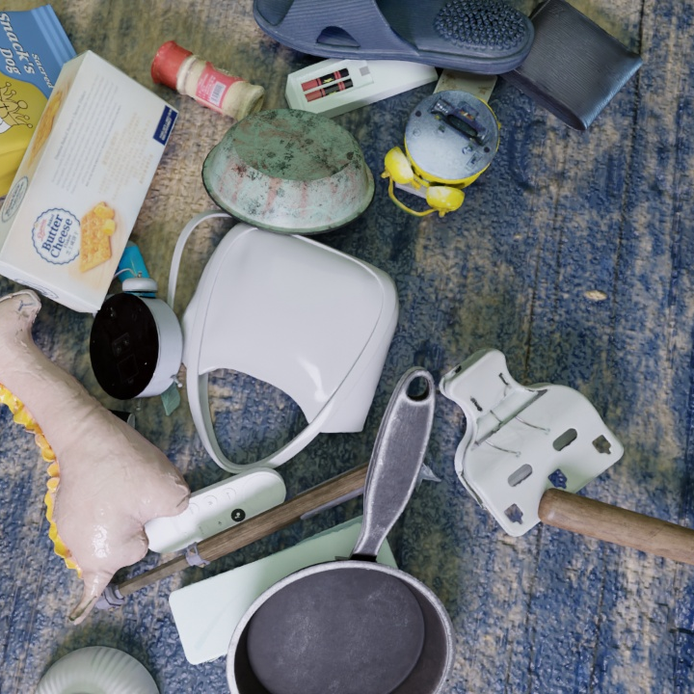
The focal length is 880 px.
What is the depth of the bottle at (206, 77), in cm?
84.4
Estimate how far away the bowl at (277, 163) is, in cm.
78.6
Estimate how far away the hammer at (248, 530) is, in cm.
75.3
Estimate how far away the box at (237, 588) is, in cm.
76.8
